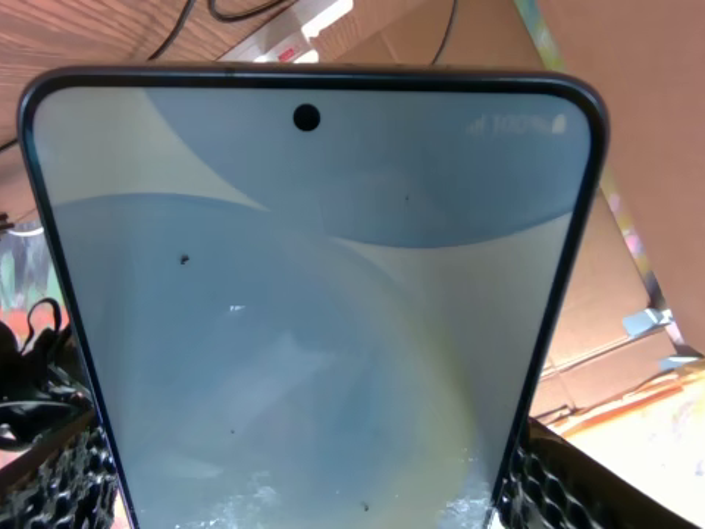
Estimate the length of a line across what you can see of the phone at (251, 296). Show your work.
Actual size: about 7.4 cm
Edges: (65, 296), (563, 296)
Apparent size = 563 - 65 = 498 px
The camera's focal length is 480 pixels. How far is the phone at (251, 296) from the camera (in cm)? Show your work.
Distance from the camera = focal length * actual size / apparent size = 480 * 7.4 / 498 = 7.1 cm
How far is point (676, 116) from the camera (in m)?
0.547
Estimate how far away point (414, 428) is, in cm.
8.3
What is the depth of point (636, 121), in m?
0.639
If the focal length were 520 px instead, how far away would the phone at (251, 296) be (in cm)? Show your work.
Distance from the camera = focal length * actual size / apparent size = 520 * 7.4 / 498 = 7.7 cm
